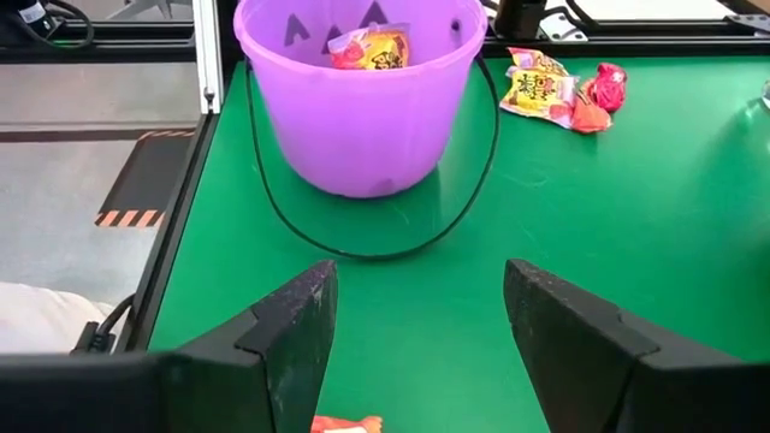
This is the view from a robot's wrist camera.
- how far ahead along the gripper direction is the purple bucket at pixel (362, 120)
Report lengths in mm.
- Approx. 154 millimetres.
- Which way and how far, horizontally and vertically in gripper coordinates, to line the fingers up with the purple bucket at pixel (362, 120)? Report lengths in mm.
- Left by 24 millimetres, then up by 24 millimetres.
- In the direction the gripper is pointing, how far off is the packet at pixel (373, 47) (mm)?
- Approx. 276 millimetres.
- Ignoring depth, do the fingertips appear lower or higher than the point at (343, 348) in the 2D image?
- Higher.
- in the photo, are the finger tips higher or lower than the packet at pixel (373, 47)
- Lower.
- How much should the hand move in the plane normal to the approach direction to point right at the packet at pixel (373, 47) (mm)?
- Left by 20 millimetres, then up by 72 millimetres.
